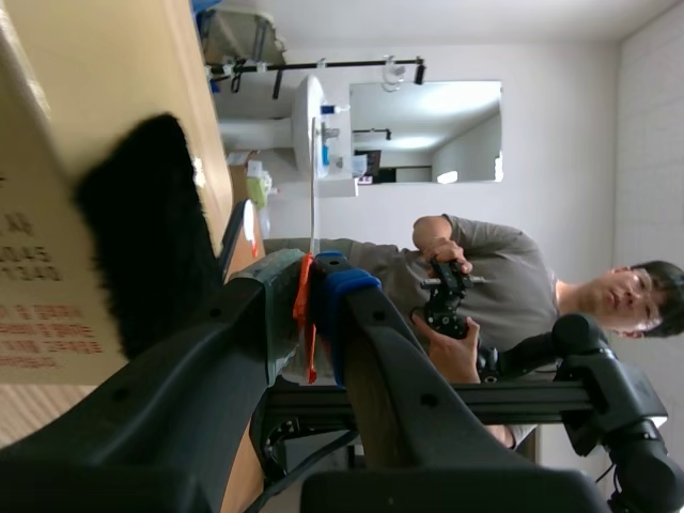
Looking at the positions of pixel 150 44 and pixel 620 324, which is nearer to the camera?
pixel 150 44

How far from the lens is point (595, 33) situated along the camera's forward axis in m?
2.199

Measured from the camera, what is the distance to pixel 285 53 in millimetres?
2349

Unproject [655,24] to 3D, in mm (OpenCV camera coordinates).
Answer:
(1517, -1136, 2038)

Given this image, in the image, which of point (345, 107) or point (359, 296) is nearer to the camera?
point (359, 296)

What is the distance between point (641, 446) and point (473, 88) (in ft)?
6.967

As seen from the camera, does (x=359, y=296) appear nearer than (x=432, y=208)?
Yes

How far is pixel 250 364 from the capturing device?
0.092 metres

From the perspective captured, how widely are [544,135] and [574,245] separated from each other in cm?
67.0

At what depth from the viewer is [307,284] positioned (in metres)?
0.109

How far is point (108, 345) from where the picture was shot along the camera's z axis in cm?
15.2

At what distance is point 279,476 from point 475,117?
2.271 metres

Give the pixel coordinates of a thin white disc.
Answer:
[313, 181]

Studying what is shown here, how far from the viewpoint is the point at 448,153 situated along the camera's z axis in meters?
2.547

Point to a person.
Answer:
(480, 289)

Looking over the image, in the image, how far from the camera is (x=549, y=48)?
231.3cm

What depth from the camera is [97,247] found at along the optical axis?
0.411 ft

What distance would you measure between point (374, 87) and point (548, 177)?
3.765 ft

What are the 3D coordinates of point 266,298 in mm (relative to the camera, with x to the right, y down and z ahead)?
(-19, 10, 96)
